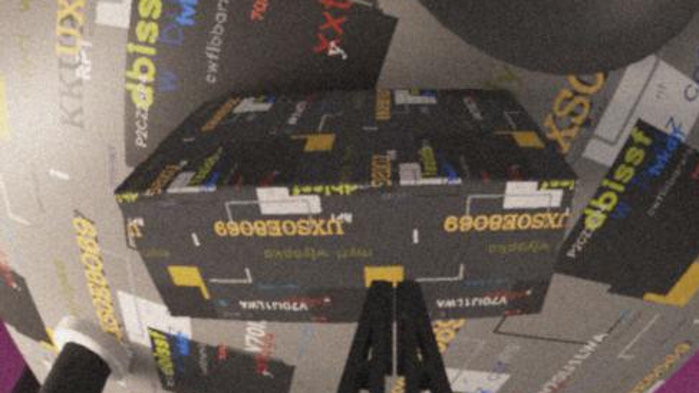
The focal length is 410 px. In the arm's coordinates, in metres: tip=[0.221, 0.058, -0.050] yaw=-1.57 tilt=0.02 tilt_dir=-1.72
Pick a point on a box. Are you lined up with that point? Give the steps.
Box: pixel (350, 205)
Spot straight below the gripper: (393, 218)
Error right in the picture: about -0.013 m
Error up in the picture: about 0.005 m
Picture right, in the arm's axes = (cos(yaw), sin(yaw)) = (cos(-1.57), sin(-1.57)) = (0.001, -1.000)
Picture up, in the arm's axes = (-sin(yaw), cos(yaw)) = (1.000, 0.001)
Move = error right * picture right + error up * picture up = -0.013 * (0.001, -1.000) + 0.005 * (1.000, 0.001) = (0.005, 0.013) m
Goal = tip + move = (0.221, 0.058) + (0.005, 0.013) = (0.226, 0.071) m
Length of the move = sqrt(0.005^2 + 0.013^2) = 0.014 m
Lined up (within 0.02 m)? 0.014 < 0.02, so yes
